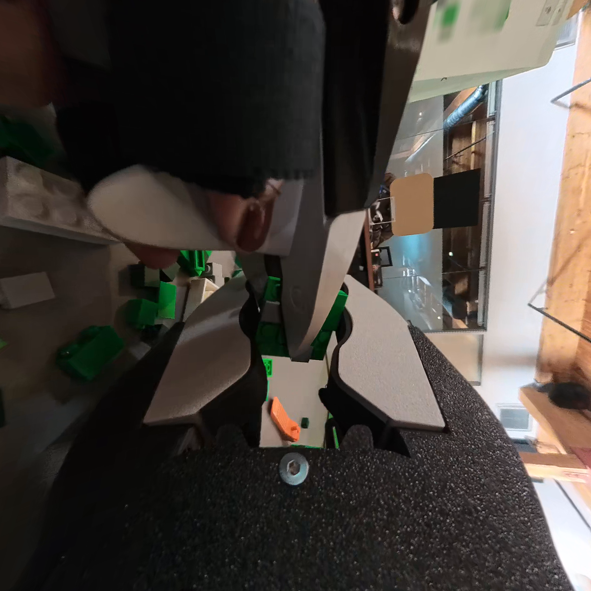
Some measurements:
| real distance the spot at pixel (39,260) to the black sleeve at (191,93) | 7.9 centimeters |
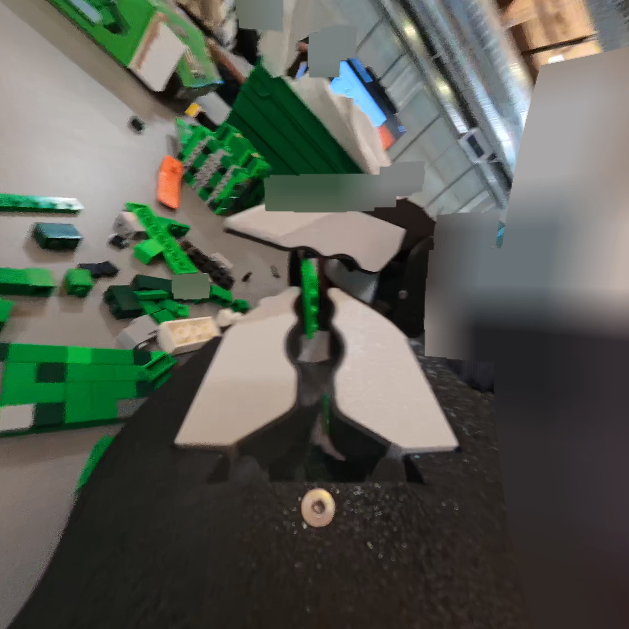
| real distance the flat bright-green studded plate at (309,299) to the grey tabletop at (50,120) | 23.4 centimeters |
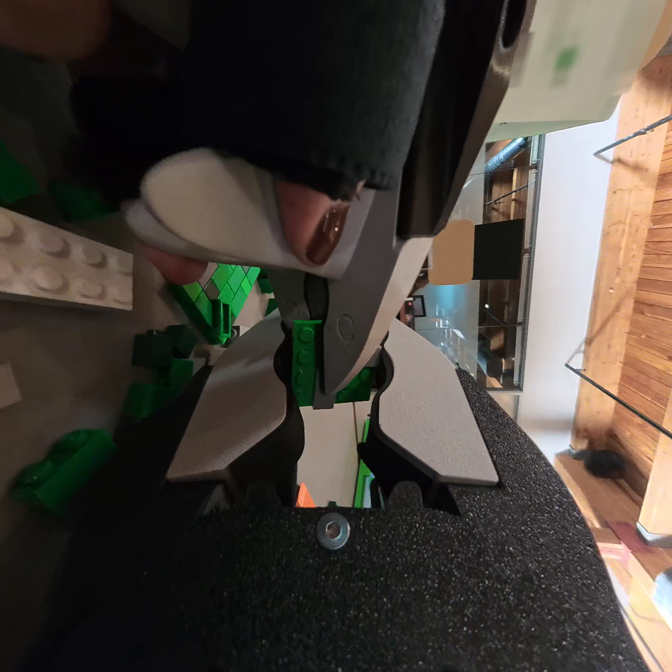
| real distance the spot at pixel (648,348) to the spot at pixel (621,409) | 90.3 centimeters |
